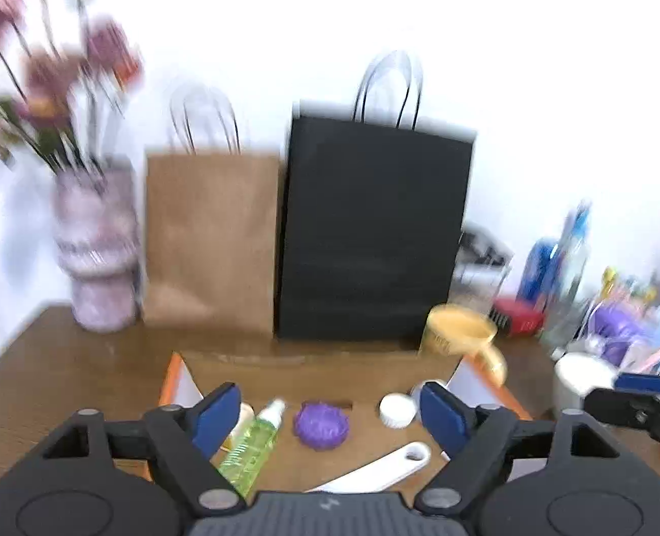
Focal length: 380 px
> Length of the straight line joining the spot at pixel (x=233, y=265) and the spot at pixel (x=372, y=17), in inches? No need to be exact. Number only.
18
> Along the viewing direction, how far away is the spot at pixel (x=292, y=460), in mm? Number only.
334
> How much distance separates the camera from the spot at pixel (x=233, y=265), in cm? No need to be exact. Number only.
54
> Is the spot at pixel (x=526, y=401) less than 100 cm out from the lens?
yes
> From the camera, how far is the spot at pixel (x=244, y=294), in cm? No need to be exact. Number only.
54
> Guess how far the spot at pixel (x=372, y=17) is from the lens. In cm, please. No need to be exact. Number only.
51
